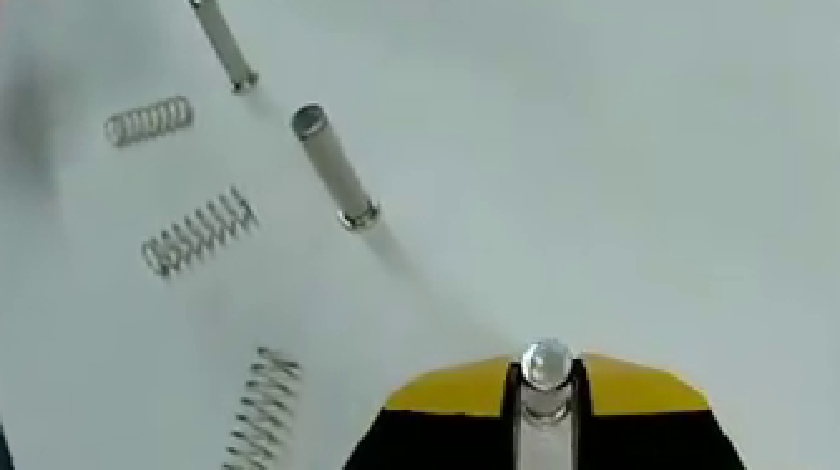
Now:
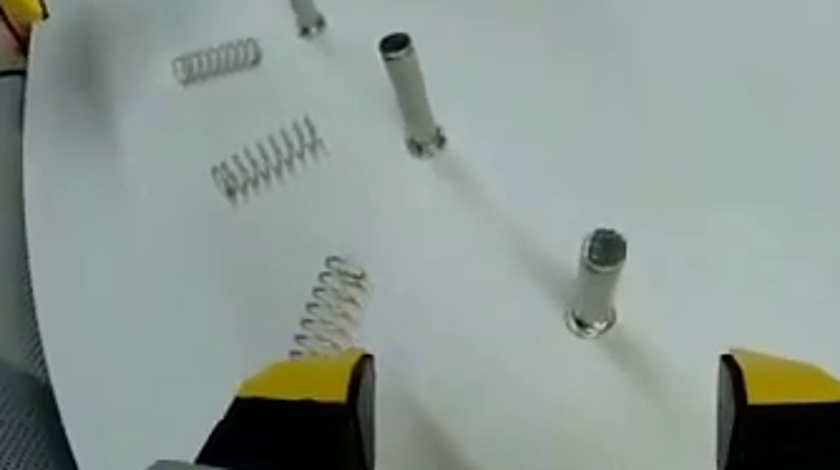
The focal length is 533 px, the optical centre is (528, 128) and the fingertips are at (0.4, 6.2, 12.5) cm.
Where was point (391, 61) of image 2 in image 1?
[306, 138]
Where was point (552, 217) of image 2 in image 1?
[492, 279]
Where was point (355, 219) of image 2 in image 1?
[287, 302]
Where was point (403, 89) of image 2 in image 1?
[323, 164]
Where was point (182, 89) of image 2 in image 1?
[116, 151]
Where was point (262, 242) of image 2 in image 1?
[196, 326]
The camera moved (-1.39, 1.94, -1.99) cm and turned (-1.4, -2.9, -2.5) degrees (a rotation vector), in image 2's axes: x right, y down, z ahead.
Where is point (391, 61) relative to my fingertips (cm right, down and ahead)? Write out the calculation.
Same point in image 1: (306, 138)
Lens distortion: too large to triangulate
Depth by eye: about 17.8 cm
Right of the camera = (x - centre x) * depth / focal length = (391 - 528) * 17.8 / 533 = -4.6 cm
Down from the camera = (y - centre y) * depth / focal length = (61 - 128) * 17.8 / 533 = -2.2 cm
From the fingertips = (right, down, depth) - fingertips = (-4.6, -2.2, 17.8) - (0.4, 6.2, 12.5) = (-5.0, -8.4, 5.3) cm
Between the fingers? no
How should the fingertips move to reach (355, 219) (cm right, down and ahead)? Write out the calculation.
Same point in image 1: (287, 302)
Lens distortion: too large to triangulate
Depth by eye: about 19.8 cm
Right of the camera: about -6.7 cm
Down from the camera: about 3.6 cm
From the fingertips = (right, down, depth) - fingertips = (-6.7, 3.6, 19.8) - (0.4, 6.2, 12.5) = (-7.1, -2.6, 7.3) cm
Between the fingers? no
